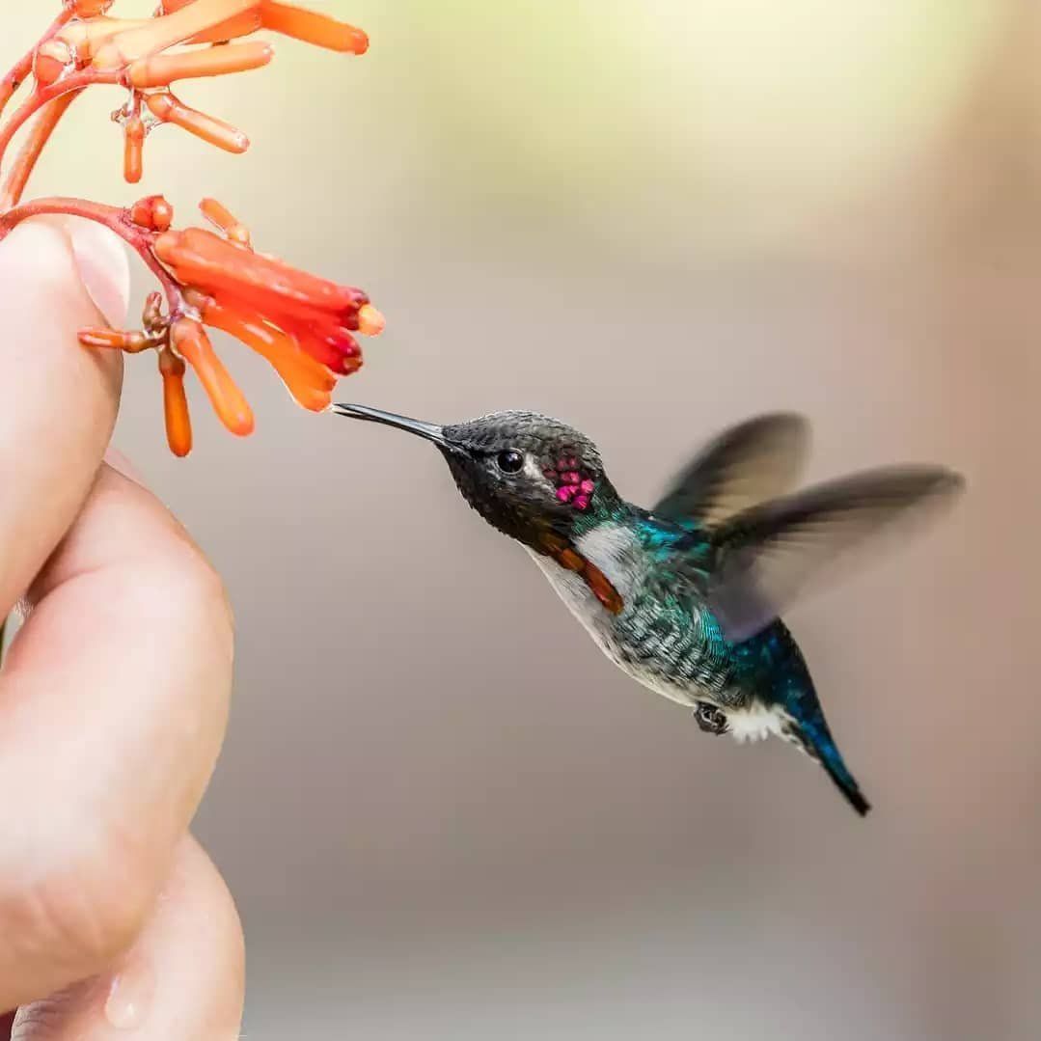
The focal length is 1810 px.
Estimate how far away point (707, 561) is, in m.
0.148
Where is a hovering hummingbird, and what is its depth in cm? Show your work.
Position in the image: (687, 556)
Opposite edges: (339, 405), (869, 806)
Apparent size = √((869 − 339)² + (806 − 405)²) = 665 px
Real size ≈ 5.3 cm
Depth = focal length × real size / apparent size = 1810 × 5.3 / 665 = 14.4 cm
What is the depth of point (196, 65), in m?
0.110
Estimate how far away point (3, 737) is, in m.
0.100
